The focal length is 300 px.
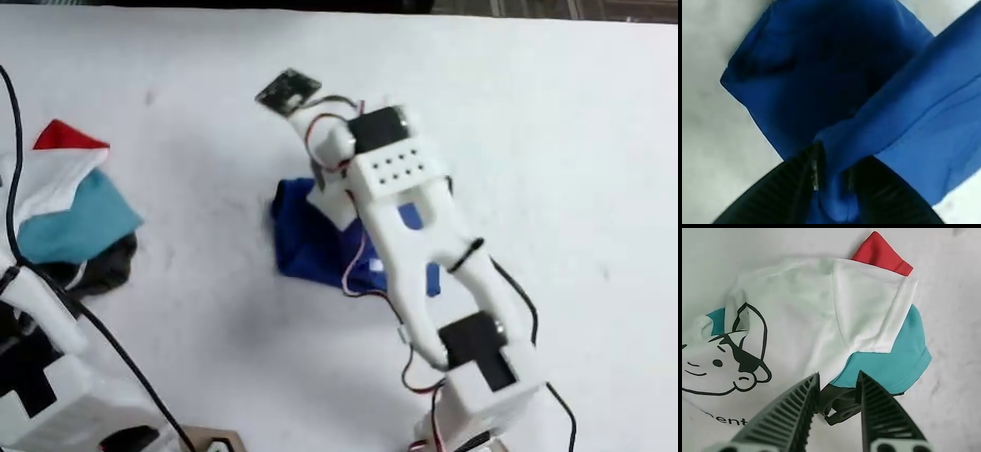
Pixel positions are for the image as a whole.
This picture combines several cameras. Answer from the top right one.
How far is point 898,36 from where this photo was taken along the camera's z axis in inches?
7.04

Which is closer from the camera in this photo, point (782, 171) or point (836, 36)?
point (782, 171)

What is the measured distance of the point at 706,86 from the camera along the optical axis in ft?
0.67

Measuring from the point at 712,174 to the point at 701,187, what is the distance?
0.043 ft

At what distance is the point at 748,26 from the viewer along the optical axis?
193mm

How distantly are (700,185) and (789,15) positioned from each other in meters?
0.14

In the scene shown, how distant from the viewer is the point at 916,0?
0.624ft

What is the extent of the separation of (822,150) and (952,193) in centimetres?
14.2

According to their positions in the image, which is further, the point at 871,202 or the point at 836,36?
the point at 836,36

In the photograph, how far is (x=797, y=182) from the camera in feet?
0.36

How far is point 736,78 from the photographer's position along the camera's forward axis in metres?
0.19

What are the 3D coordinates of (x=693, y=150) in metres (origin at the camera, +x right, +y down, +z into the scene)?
(-0.094, 0.026, 0.216)

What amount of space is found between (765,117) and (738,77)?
0.03 metres

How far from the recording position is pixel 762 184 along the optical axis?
107mm

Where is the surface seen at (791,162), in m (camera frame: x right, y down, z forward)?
(-0.016, 0.020, 0.121)

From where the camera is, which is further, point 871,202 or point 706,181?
point 706,181

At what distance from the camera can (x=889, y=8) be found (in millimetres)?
175
